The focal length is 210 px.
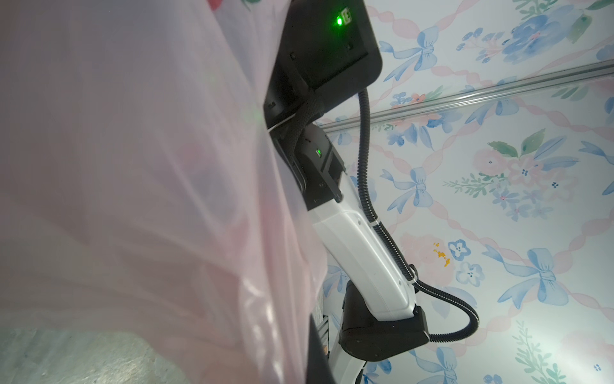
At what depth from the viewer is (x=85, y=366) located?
0.18 meters

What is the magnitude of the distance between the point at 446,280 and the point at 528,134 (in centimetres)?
51.9

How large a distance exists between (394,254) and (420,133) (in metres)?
0.73

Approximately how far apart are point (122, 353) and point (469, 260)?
2.837ft

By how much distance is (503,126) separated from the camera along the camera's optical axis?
730 millimetres

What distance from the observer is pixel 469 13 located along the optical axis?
1.710ft

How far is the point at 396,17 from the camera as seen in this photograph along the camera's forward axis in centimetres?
52.9

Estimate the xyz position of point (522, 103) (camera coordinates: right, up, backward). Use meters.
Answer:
(0.743, 0.297, -0.722)

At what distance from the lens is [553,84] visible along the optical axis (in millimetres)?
689

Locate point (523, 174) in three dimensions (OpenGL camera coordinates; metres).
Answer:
(0.707, 0.068, -0.682)

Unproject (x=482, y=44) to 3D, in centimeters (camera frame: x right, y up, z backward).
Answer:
(50.3, 39.9, -59.7)

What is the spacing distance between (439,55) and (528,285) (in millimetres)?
678

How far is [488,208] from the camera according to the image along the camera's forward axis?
2.299ft

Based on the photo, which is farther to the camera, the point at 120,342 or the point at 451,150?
the point at 451,150

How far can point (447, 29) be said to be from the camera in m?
0.56

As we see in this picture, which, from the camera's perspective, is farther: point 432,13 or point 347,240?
point 432,13

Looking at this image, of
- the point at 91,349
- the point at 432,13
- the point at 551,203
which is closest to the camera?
the point at 91,349

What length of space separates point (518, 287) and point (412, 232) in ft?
1.01

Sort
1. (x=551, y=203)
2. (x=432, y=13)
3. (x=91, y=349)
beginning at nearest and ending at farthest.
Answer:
(x=91, y=349)
(x=432, y=13)
(x=551, y=203)

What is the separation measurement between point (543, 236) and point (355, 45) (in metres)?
0.87

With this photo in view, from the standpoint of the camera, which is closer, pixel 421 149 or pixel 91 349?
pixel 91 349

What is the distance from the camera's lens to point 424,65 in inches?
26.19

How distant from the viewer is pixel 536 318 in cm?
60.3
